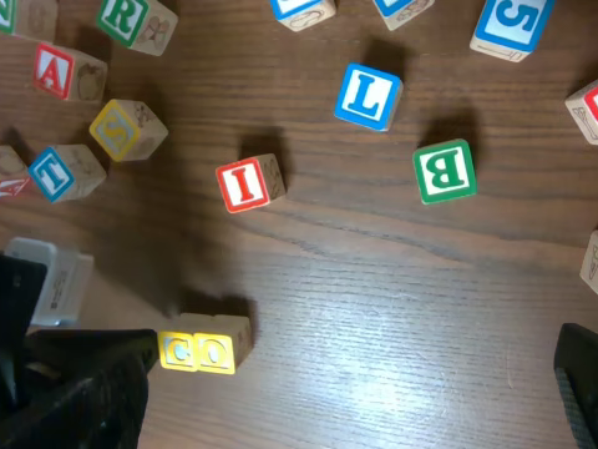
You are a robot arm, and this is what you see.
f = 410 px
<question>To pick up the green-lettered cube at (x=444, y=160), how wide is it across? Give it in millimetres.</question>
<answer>The green-lettered cube at (x=444, y=160): about 29 millimetres.</answer>
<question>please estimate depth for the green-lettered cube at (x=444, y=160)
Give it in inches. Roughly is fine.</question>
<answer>Roughly 9 inches from the viewpoint.</answer>
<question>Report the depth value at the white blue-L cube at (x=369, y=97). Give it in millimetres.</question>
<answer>It's roughly 221 millimetres from the lens.</answer>
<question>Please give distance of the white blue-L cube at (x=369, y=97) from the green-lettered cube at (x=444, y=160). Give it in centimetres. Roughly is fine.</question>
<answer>I'd say 5 centimetres.</answer>
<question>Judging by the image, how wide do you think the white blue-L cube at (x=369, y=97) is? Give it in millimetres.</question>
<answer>My estimate is 31 millimetres.</answer>
